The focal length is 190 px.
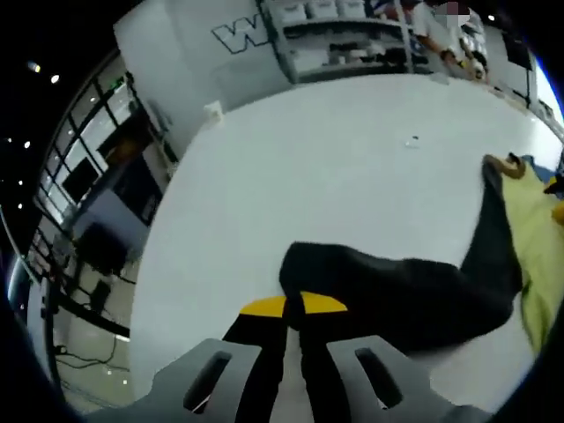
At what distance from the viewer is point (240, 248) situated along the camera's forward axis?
19.5cm

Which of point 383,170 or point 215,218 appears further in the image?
point 215,218

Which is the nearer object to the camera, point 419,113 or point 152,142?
point 419,113

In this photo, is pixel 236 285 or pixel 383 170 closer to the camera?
pixel 236 285

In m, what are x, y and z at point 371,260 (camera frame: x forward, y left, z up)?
(0.133, -0.067, -0.039)

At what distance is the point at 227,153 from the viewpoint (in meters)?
0.368

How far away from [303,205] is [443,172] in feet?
0.646

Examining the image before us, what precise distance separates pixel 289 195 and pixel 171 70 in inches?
89.87

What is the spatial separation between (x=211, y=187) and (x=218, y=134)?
0.281 meters

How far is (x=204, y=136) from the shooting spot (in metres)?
0.536

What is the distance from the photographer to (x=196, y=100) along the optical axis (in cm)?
167.6

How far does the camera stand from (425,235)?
0.140 metres

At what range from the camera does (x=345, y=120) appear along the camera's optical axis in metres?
0.331

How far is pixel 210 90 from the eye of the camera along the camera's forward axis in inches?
66.58

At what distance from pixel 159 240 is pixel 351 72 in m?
2.523

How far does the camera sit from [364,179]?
0.210 m

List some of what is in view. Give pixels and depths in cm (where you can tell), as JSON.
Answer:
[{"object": "dark sleeve", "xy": [397, 282], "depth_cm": 11.5}, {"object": "person", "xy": [436, 26]}]

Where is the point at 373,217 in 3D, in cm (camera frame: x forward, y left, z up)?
(17.3, -8.7, -0.6)
